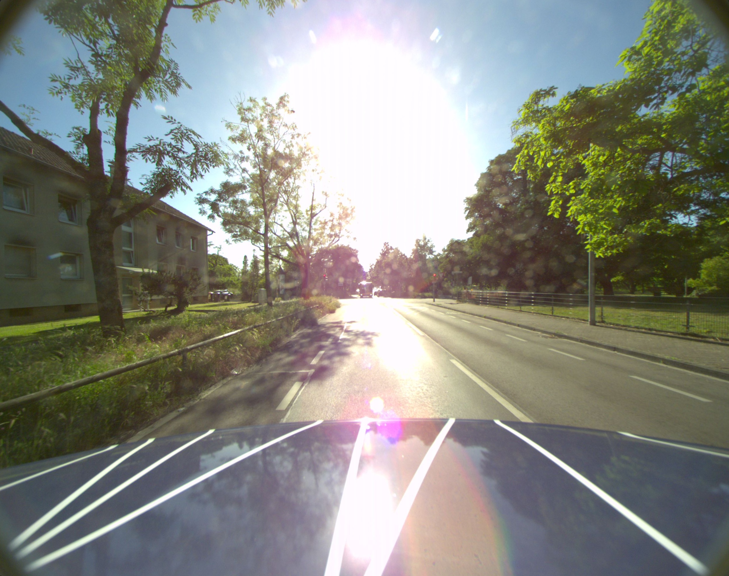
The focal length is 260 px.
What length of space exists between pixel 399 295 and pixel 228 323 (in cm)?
4588

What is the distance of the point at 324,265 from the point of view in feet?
191

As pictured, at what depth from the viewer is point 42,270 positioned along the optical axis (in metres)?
11.5

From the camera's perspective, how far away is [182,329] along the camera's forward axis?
7266mm

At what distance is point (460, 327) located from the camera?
1116 centimetres

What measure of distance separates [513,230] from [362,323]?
67.9ft

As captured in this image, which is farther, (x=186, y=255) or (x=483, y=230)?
(x=483, y=230)

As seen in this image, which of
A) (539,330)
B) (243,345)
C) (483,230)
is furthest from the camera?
(483,230)

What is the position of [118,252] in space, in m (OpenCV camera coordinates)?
(-14.56, -2.25, 15.05)

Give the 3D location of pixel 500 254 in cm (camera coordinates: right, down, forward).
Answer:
(1186, -321, 2253)

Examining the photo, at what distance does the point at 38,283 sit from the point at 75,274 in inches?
75.3

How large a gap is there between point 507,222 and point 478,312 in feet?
46.4

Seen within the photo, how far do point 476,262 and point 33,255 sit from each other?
91.3 feet

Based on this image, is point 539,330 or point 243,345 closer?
point 243,345

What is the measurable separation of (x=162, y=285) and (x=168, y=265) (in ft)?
26.9

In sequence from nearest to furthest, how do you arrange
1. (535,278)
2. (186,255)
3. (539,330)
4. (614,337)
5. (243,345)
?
(243,345) → (614,337) → (539,330) → (535,278) → (186,255)

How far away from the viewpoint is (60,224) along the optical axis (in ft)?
40.2

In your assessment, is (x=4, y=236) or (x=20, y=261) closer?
(x=4, y=236)

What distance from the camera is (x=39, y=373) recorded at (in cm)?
373

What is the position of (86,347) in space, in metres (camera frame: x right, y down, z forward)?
(-4.93, 1.00, 4.51)

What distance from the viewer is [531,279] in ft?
57.2

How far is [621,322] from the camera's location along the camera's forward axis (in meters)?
9.83

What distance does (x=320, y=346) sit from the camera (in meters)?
7.63
